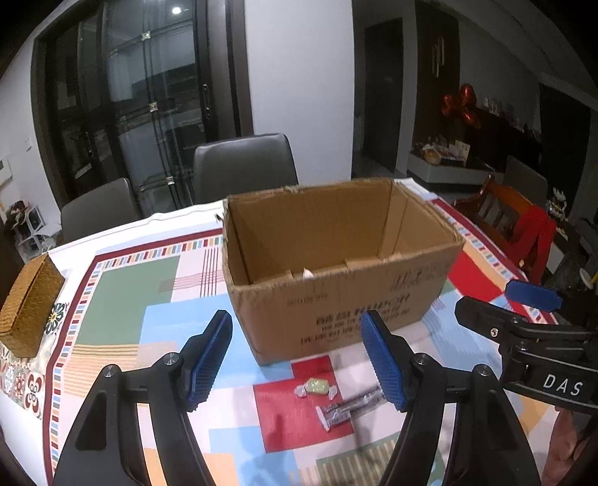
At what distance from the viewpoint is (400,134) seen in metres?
2.254

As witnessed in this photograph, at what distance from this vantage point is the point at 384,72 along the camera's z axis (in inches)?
83.32

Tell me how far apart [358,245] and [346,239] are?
2.8cm

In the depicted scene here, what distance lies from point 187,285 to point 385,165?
3.073 m

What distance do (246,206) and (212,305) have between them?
0.532 feet

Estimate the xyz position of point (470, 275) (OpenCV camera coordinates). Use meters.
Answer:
(0.330, 0.040, 0.342)

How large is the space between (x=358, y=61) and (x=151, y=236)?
3623 millimetres

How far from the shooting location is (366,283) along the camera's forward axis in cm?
18.0

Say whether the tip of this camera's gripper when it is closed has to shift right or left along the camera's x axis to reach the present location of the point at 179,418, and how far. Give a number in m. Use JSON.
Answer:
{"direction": "left", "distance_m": 0.034}

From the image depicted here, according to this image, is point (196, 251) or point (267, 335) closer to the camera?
point (267, 335)

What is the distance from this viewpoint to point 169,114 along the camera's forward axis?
1.016 metres

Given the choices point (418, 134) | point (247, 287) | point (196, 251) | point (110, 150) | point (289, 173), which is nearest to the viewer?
point (247, 287)

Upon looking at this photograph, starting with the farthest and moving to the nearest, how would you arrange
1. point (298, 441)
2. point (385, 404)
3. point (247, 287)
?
point (385, 404) → point (298, 441) → point (247, 287)

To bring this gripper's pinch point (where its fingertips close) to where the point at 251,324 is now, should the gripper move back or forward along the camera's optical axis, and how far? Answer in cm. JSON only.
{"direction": "forward", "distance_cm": 5.2}

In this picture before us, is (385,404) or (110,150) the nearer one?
(385,404)

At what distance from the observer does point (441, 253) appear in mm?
183

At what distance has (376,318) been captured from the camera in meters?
0.104

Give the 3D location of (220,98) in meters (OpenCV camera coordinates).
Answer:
(-0.430, -0.878, 1.033)

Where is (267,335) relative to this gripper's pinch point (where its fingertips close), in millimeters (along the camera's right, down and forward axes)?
(-26, 40, 69)

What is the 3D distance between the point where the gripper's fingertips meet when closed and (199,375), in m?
0.070

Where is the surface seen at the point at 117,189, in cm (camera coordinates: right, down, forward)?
(-59.2, -21.4, 57.0)

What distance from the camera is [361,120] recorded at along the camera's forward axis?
2.999 meters

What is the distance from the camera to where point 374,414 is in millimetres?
198

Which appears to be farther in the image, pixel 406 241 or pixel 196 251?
pixel 196 251

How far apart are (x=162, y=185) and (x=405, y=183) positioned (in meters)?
1.411

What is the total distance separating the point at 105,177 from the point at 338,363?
5.886ft

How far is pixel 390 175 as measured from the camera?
258.6 cm
